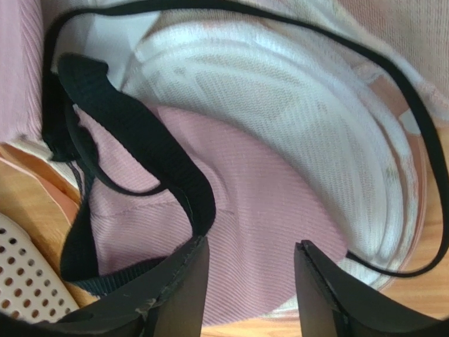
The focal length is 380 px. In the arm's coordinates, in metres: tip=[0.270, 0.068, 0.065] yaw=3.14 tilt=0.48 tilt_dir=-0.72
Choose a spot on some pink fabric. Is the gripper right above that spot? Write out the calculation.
Pink fabric: at (271, 214)
Spot straight below the gripper: (271, 208)
Gap right in the picture: about 0.000 m
Gap up in the picture: about -0.004 m
Picture right, in the arm's axes = (cos(yaw), sin(yaw)) = (cos(3.14), sin(3.14)) = (-1.000, 0.002)
Picture up, in the arm's axes = (-sin(yaw), cos(yaw)) = (-0.002, -1.000)
Move = gap right * picture right + gap up * picture up = 0.000 * (-1.000, 0.002) + (-0.004) * (-0.002, -1.000) = (0.000, 0.004) m
New position = tip + move = (0.270, 0.068) + (0.000, 0.004) = (0.270, 0.072) m
Distance to move = sqrt(0.000^2 + 0.004^2) = 0.004 m
Lined up (within 0.02 m)? 0.004 < 0.02, so yes
